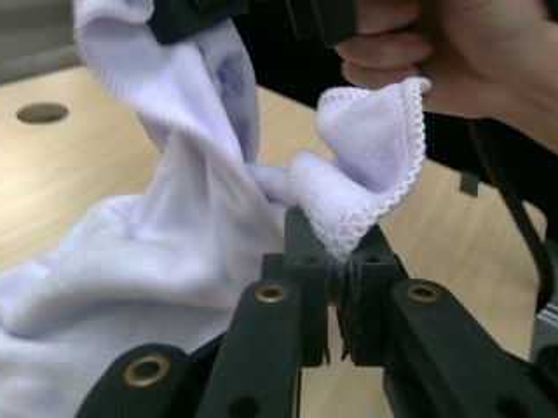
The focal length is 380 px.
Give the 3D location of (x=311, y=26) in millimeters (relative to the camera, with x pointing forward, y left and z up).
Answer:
(176, -15, 86)

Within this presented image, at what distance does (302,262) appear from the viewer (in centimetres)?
8.0

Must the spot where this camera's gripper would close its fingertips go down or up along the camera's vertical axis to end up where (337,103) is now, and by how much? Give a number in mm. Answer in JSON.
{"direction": "up", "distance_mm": 47}

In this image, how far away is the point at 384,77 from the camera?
197 millimetres

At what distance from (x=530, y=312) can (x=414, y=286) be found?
300 mm

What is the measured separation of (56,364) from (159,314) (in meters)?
0.054

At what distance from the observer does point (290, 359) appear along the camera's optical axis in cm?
5.5

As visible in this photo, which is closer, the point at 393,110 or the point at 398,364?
the point at 398,364

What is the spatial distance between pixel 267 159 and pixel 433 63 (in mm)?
237

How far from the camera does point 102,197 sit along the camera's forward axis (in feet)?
1.092

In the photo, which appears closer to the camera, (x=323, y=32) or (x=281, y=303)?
(x=281, y=303)

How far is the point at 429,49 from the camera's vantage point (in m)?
0.190

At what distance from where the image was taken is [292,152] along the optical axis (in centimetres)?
43.1

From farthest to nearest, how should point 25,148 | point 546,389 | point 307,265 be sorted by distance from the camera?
1. point 25,148
2. point 307,265
3. point 546,389

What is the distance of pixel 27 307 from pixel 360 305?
7.45 inches

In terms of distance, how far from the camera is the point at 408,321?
0.204 ft

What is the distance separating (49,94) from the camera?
0.450 metres

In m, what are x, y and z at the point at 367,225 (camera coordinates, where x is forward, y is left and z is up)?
(0.092, -0.021, -0.004)

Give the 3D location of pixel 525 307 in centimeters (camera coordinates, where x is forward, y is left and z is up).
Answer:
(30.6, -20.4, -8.2)

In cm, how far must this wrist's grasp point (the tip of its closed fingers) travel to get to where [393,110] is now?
4.2

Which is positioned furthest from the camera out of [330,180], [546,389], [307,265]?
[330,180]

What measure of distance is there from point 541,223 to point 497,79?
0.939ft

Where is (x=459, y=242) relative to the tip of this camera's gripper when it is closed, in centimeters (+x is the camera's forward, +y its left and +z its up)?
(24.3, -15.9, -2.6)

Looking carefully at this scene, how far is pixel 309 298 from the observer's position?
0.078 metres

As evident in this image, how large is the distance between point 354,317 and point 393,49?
15.0cm

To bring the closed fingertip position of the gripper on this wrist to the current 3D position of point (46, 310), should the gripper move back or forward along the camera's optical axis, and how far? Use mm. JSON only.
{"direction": "forward", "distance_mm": 82}

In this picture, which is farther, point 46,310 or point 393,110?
point 46,310
